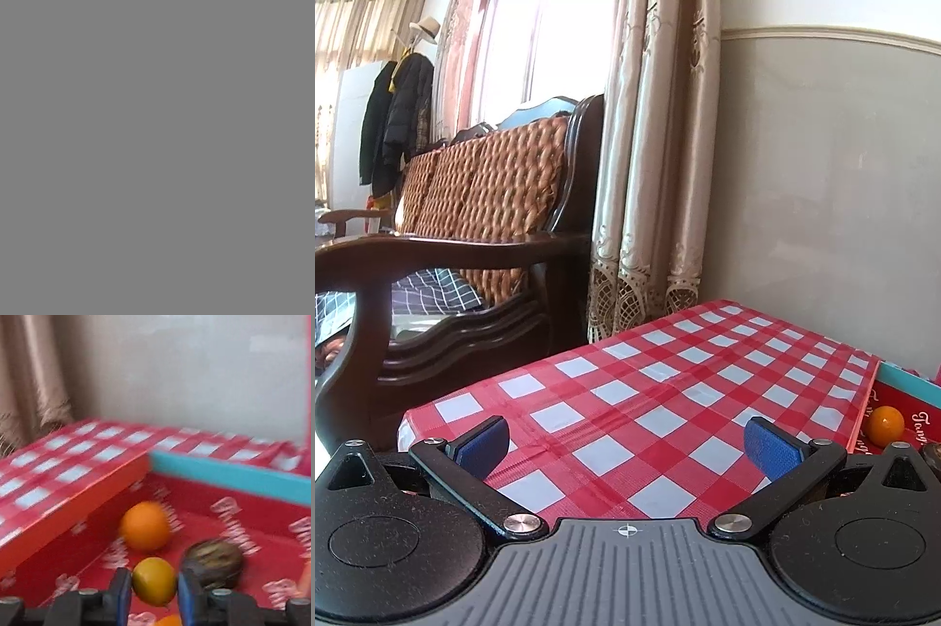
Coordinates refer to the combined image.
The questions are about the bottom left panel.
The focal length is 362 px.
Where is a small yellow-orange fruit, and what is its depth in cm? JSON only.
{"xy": [155, 580], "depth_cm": 12.6}
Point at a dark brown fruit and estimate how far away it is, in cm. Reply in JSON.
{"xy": [213, 560], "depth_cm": 22.5}
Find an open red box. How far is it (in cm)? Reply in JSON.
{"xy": [240, 475], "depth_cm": 27.2}
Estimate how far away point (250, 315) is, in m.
0.418
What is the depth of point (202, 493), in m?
0.298
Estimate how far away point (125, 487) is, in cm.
29.6
